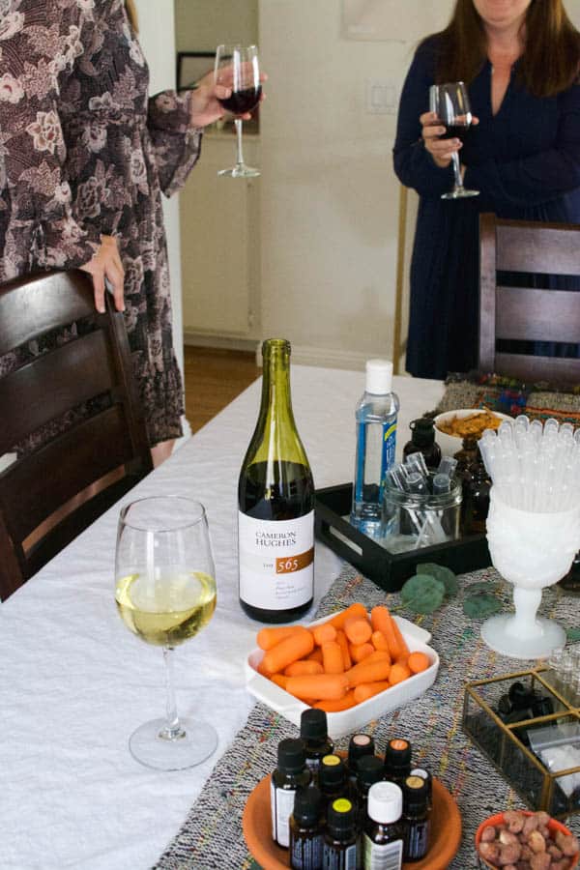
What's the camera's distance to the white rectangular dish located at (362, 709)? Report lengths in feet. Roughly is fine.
roughly 4 ft
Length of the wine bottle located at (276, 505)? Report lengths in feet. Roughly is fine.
roughly 1 ft
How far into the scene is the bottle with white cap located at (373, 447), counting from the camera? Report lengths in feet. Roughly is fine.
roughly 5 ft
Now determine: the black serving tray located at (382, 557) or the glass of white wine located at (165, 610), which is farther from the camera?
the black serving tray
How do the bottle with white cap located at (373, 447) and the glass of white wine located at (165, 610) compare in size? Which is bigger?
the glass of white wine
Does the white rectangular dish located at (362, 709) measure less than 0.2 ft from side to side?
no
